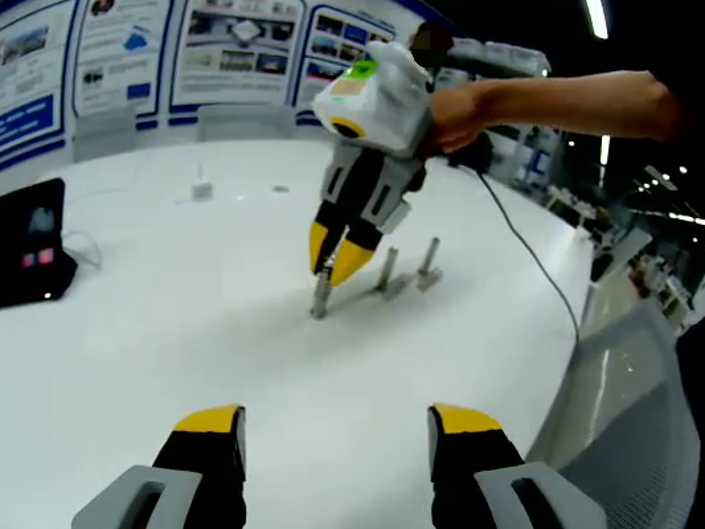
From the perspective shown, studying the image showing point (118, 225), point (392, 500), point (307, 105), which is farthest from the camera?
point (307, 105)

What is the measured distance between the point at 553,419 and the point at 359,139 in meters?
0.377

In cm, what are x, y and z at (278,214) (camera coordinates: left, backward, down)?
(12.4, -45.7, -8.4)

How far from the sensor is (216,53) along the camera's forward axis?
1396 millimetres

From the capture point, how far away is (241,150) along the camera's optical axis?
2.679ft

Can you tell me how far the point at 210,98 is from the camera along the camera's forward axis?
1596 mm

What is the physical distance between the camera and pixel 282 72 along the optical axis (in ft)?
5.898

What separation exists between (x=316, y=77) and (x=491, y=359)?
2.448m

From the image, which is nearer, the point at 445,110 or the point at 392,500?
the point at 392,500

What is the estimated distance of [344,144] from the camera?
0.230 m

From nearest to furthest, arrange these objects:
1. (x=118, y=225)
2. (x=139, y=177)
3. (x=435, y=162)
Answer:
(x=118, y=225) < (x=139, y=177) < (x=435, y=162)

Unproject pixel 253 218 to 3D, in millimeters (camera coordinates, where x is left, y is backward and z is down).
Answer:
(158, -426, -74)

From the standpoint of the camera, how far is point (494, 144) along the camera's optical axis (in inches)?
86.57

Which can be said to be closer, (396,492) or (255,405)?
(396,492)

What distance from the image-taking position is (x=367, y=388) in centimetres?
22.2

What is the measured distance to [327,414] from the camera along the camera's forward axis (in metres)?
0.193

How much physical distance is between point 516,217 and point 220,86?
2031 millimetres

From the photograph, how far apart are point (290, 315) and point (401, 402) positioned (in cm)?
13.7

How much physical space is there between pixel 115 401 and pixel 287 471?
145mm

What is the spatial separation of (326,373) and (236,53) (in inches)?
87.21

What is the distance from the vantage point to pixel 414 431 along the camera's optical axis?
0.194m

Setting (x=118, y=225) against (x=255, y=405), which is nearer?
(x=255, y=405)

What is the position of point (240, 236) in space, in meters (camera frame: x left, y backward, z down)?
(0.159, -0.376, -0.042)
